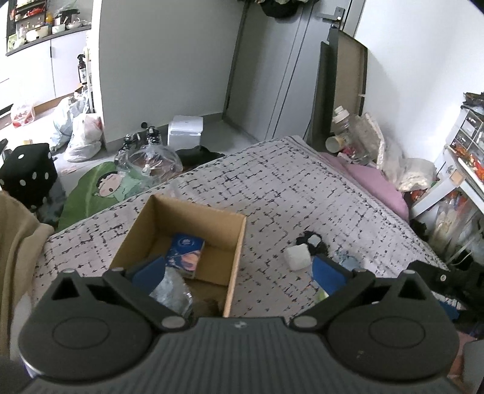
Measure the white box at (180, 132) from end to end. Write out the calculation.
Real size ≈ 19.3 cm
Endpoints: (167, 132), (201, 134)
Size in pixels = √((201 - 167)² + (134 - 132)²) = 34 px
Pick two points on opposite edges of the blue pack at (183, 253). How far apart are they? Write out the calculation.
Real size ≈ 4.9 cm
Endpoints: (168, 249), (199, 259)
Size in pixels = √((199 - 168)² + (259 - 249)²) = 33 px
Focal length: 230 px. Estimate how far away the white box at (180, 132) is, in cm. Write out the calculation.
Distance = focal length · real size / size in pixels = 230 · 19.3 / 34 = 130.6 cm
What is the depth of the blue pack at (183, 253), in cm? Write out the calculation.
Distance = focal length · real size / size in pixels = 230 · 4.9 / 33 = 34.2 cm
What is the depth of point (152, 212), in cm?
33.6
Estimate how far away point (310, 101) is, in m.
1.078
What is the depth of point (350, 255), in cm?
40.5
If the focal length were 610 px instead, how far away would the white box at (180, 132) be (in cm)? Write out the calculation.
Distance = focal length · real size / size in pixels = 610 · 19.3 / 34 = 346.3 cm
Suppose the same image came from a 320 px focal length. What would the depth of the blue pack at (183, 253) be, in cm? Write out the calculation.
Distance = focal length · real size / size in pixels = 320 · 4.9 / 33 = 47.5 cm
